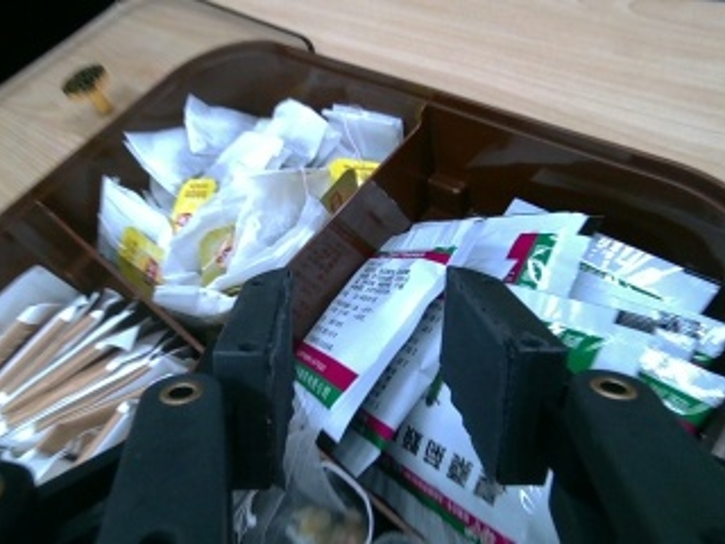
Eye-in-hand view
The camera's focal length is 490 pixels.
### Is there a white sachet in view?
yes

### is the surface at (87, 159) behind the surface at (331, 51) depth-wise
no

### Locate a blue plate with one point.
not in the image

